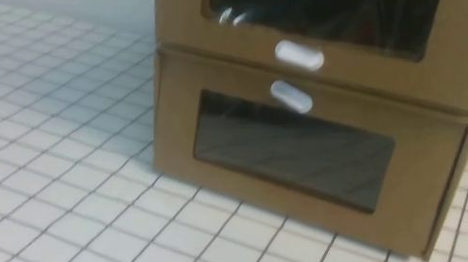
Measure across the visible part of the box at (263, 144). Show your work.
True size ≈ 27.7 cm
Edges: (156, 119), (454, 191)
Size in the image = √((454 - 156)² + (191 - 119)²) = 307 px
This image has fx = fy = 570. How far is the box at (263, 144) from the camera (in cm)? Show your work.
Depth = focal length · true size / size in the image = 570 · 27.7 / 307 = 51.4 cm
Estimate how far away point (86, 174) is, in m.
0.628
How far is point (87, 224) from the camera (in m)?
0.554
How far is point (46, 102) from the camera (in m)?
0.775
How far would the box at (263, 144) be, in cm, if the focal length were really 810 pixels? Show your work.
Depth = focal length · true size / size in the image = 810 · 27.7 / 307 = 73.1 cm
